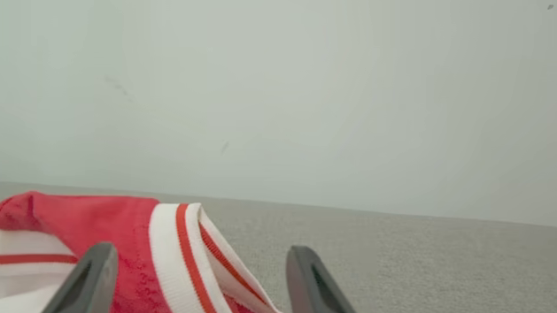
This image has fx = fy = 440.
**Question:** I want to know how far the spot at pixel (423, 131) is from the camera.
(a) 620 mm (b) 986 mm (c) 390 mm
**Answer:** (a) 620 mm

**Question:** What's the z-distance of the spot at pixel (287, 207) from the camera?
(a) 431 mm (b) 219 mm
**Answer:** (a) 431 mm

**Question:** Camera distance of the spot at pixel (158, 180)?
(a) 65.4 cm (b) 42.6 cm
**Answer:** (a) 65.4 cm

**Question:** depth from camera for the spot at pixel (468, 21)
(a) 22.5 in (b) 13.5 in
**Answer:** (a) 22.5 in

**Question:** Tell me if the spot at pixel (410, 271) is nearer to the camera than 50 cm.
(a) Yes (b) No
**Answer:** (a) Yes

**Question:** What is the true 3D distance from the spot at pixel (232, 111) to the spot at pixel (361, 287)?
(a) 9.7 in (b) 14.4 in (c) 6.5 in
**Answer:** (b) 14.4 in

